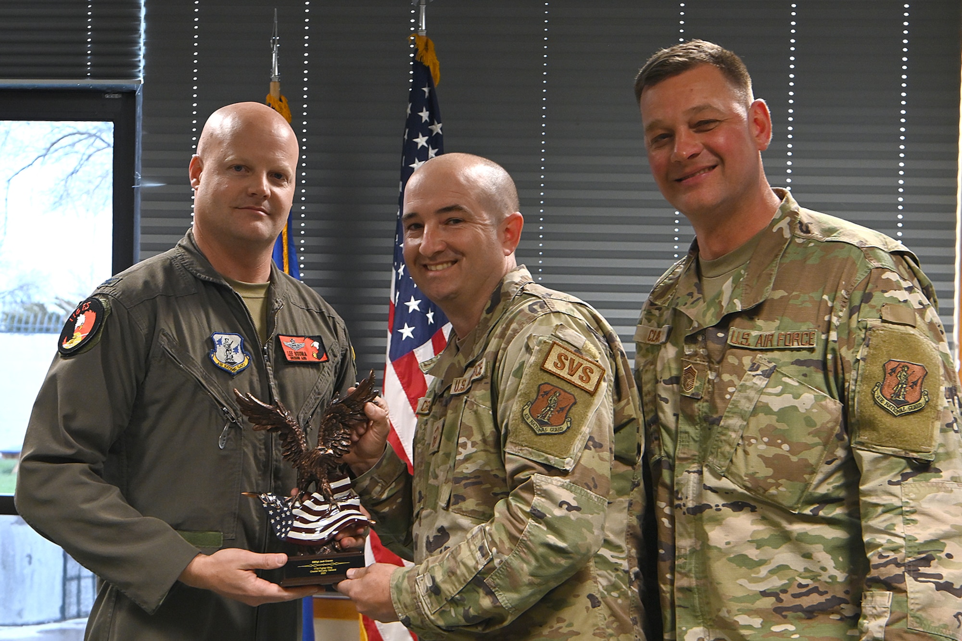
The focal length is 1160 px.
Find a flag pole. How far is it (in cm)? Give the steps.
Location: (282, 109)
Edge pixels: (274, 11), (287, 272)
Size in the image = sqrt((287 - 274)**2 + (272 - 11)**2) = 261 px
Actual size ~ 62.1 cm
Distance = focal length * actual size / size in the image = 1160 * 62.1 / 261 = 276.0 cm
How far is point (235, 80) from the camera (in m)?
2.977
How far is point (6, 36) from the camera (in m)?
2.999
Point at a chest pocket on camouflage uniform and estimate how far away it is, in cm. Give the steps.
Location: (776, 436)
Edge pixels: (770, 501), (780, 370)
Size in the image = sqrt((780 - 770)**2 + (501 - 370)**2) = 131 px
Actual size ~ 18.0 cm
Distance = focal length * actual size / size in the image = 1160 * 18.0 / 131 = 159.4 cm
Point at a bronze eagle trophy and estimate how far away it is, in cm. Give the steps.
Location: (314, 483)
Edge pixels: (318, 581), (335, 395)
Size in the image = sqrt((335 - 318)**2 + (581 - 395)**2) = 187 px
Actual size ~ 28.4 cm
Distance = focal length * actual size / size in the image = 1160 * 28.4 / 187 = 176.2 cm
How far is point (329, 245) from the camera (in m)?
2.953
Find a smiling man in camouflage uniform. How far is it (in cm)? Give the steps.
Location: (503, 443)
Edge pixels: (480, 158), (522, 635)
Size in the image = sqrt((522 - 480)**2 + (635 - 158)**2) = 479 px
Actual size ~ 67.0 cm
Distance = focal length * actual size / size in the image = 1160 * 67.0 / 479 = 162.3 cm
